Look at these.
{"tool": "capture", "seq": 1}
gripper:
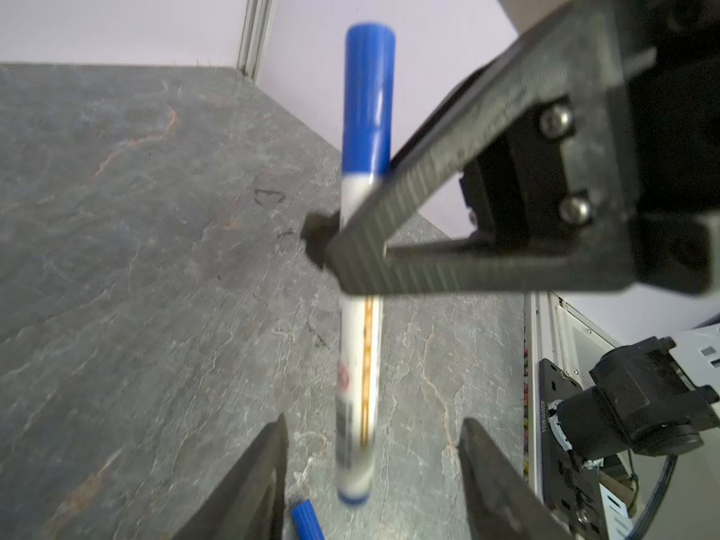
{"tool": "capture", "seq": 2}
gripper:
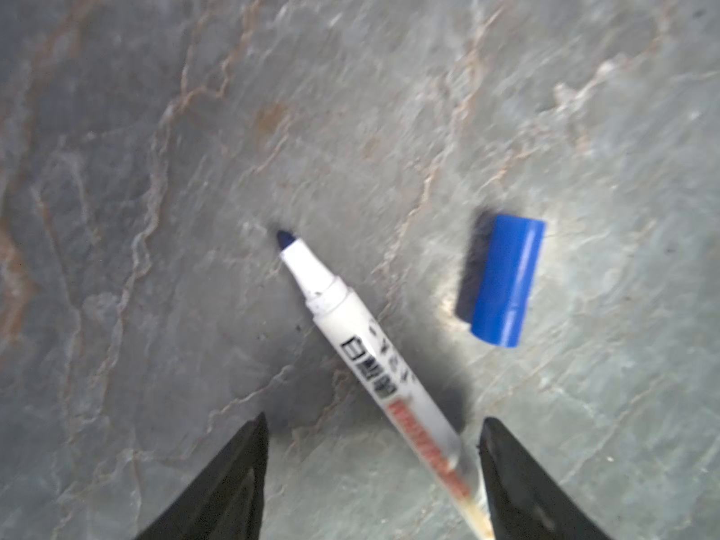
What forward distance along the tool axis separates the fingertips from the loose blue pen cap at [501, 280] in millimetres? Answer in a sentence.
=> Measured along the approach axis, the fingertips are short of the loose blue pen cap at [501, 280] by 12 mm.
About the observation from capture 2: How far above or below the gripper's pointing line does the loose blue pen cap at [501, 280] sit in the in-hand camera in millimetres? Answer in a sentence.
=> Looking through the wrist camera, the vertical separation between the gripper's forward line and the loose blue pen cap at [501, 280] is 47 mm up.
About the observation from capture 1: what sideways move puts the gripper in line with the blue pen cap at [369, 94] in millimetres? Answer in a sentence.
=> To be in line with the blue pen cap at [369, 94], the fingertips should slide 2 mm to the right.
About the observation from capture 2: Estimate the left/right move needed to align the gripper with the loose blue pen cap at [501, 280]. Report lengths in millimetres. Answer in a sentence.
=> The lateral move that lines the hand up with the loose blue pen cap at [501, 280] is 38 mm to the right.
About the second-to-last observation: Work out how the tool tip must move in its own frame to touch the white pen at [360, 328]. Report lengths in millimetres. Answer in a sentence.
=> Getting the fingertips onto the white pen at [360, 328] requires moving 0 mm to the left, 32 mm up and 12 mm forward.
